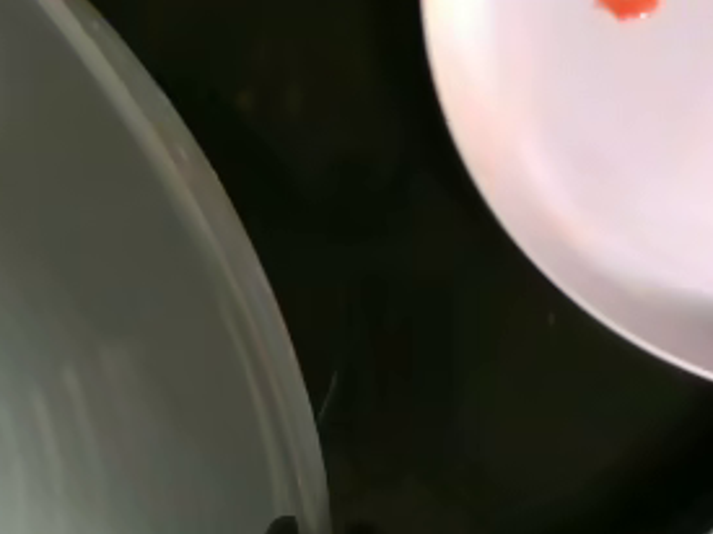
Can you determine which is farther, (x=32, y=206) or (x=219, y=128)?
(x=219, y=128)

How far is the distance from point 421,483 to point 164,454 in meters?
0.110

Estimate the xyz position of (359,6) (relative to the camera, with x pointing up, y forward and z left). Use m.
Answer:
(0.064, 0.204, 0.000)

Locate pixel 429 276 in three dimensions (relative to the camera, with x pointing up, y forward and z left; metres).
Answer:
(-0.002, 0.210, -0.018)

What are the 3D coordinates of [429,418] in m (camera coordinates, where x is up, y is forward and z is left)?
(-0.038, 0.214, -0.018)

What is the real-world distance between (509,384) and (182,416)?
0.115 m

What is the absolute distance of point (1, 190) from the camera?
0.115m

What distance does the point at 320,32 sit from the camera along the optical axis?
205mm

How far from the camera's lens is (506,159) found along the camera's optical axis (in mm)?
197

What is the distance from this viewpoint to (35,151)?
0.370 ft

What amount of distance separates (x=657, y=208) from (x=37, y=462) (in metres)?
0.147

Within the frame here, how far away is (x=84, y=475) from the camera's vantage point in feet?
0.402

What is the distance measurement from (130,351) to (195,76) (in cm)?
10.8

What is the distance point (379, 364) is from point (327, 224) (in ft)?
0.123

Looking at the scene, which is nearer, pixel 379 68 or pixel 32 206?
pixel 32 206

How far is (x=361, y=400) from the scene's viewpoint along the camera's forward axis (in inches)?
8.40

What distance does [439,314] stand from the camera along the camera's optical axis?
211 mm

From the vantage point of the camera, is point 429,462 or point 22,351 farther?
point 429,462

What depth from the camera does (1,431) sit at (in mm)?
124

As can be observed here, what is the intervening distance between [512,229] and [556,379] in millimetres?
44

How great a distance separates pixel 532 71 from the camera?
0.199m
